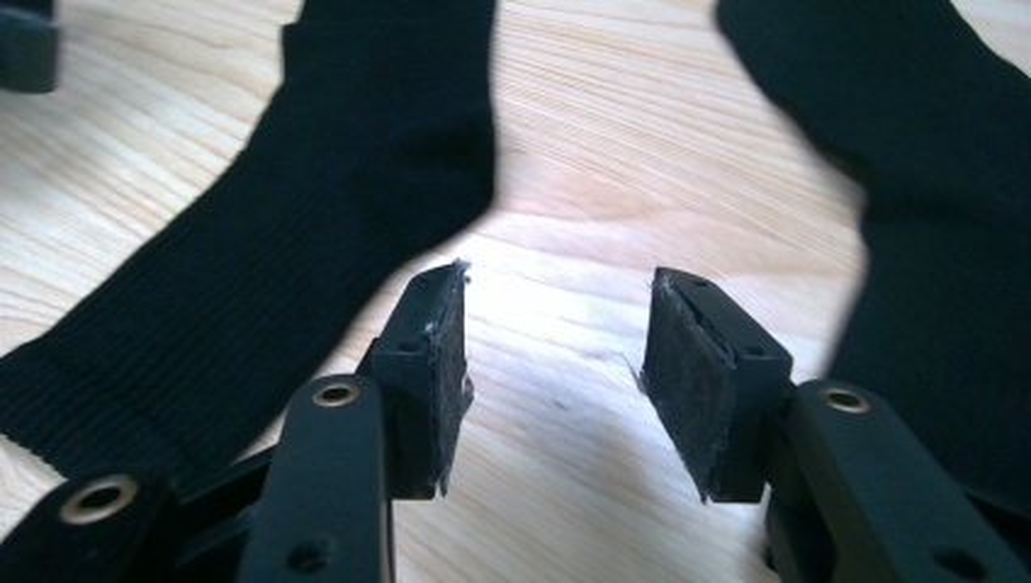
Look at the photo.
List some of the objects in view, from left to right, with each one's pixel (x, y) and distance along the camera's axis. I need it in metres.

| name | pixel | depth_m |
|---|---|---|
| black sock | [373, 149] | 0.174 |
| black sock | [934, 127] | 0.162 |

